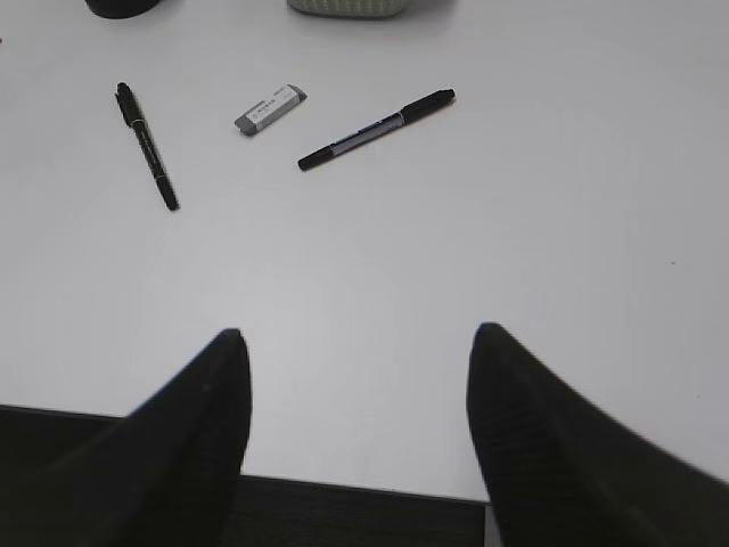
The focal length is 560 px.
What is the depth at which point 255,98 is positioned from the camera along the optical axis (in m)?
0.46

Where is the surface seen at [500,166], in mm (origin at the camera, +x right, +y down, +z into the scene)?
(99, -63, 414)

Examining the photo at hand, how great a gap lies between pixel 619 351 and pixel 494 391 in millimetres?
274

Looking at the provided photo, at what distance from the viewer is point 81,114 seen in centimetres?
46.4

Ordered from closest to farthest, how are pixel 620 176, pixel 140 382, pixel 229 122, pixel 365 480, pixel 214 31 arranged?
pixel 365 480 → pixel 140 382 → pixel 620 176 → pixel 229 122 → pixel 214 31

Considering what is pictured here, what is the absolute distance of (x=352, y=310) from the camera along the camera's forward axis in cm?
36.3

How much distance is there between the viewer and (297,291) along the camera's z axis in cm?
37.2

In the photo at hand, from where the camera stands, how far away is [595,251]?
375mm

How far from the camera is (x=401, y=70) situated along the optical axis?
0.47 m

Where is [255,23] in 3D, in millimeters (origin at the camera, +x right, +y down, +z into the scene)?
(-101, -208, 511)

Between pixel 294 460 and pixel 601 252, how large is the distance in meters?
0.24

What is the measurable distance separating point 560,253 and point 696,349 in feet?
0.32

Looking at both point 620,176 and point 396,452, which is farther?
point 620,176

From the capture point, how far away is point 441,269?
0.38m

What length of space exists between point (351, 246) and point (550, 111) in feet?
0.64

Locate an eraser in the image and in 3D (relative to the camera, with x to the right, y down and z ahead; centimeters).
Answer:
[271, 111], at (-7.5, -11.2, 44.3)

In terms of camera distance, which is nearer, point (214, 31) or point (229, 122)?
point (229, 122)

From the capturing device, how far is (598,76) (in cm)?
45.5
